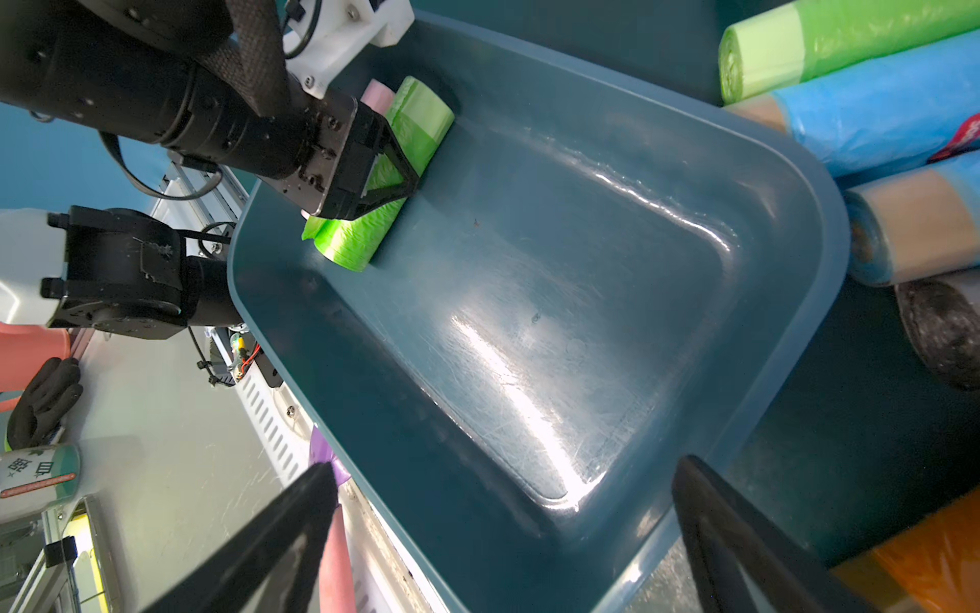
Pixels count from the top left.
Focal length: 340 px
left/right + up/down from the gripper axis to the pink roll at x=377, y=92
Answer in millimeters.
left: 100mm, up: 99mm
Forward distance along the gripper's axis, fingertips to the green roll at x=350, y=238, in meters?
0.193m
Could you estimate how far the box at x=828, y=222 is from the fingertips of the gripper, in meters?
0.147m
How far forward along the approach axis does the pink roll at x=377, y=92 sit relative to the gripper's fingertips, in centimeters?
26.3cm
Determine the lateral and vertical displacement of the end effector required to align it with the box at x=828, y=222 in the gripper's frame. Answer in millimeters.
right: 122mm, up: 52mm
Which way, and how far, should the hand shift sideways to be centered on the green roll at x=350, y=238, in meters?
left: 0.114m
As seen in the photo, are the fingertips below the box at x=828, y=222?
yes
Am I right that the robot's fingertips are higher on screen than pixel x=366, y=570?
yes
